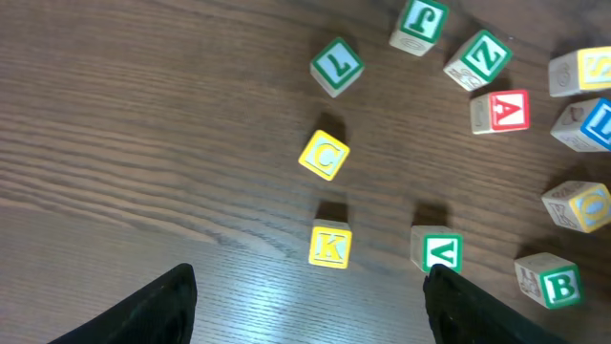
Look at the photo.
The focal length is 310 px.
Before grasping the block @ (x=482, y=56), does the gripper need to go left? no
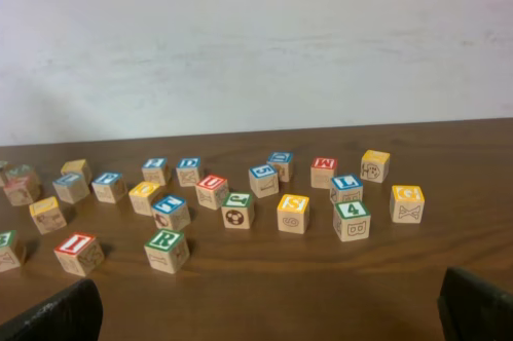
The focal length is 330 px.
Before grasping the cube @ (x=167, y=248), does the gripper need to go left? yes
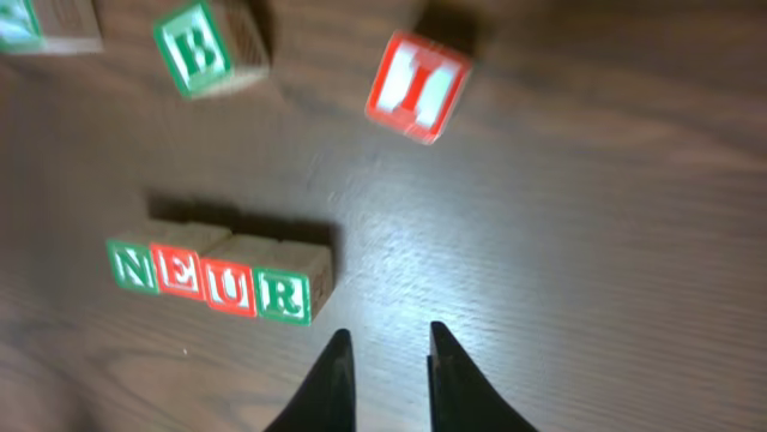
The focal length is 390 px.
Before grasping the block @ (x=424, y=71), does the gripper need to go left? no
